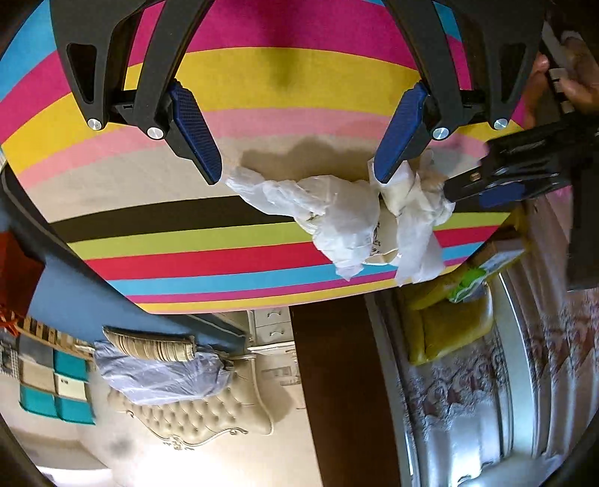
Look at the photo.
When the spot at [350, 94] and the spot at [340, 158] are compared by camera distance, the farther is the spot at [340, 158].
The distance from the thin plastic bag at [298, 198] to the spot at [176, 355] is 50.7 inches.
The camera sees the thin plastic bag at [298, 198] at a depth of 6.5 inches.
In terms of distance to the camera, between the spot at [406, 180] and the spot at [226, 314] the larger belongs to the spot at [226, 314].
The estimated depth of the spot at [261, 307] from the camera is 18.0 inches.
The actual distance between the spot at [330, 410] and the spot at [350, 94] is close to 31.3 inches.
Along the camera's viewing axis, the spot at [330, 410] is 23.2 inches out.
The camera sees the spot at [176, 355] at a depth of 40.9 inches.
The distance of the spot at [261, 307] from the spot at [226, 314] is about 48.1 inches.
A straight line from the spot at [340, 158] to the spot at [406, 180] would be 2.3 inches long.
